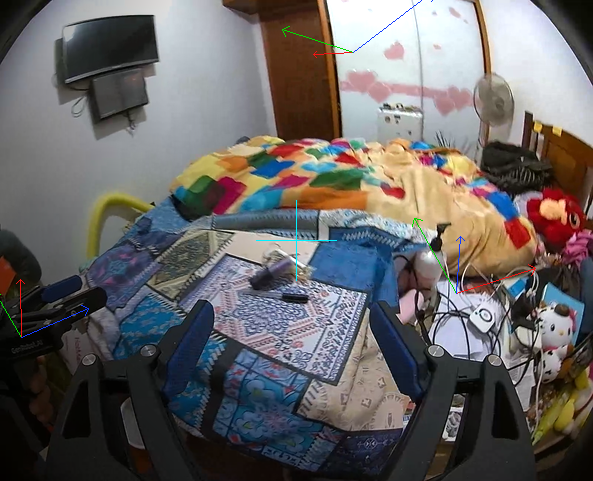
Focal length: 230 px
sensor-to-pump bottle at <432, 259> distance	39 centimeters.
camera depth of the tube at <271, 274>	40 centimeters.
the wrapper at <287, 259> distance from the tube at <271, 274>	4 centimeters.
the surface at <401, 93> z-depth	150 centimeters.
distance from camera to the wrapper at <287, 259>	41 centimeters.
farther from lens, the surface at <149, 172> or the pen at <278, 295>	The surface at <149, 172>.
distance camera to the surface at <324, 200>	59 centimeters.
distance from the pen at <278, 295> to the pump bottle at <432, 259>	31 centimeters.
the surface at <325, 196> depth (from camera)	59 centimeters.
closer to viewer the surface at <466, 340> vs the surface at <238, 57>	The surface at <466, 340>.
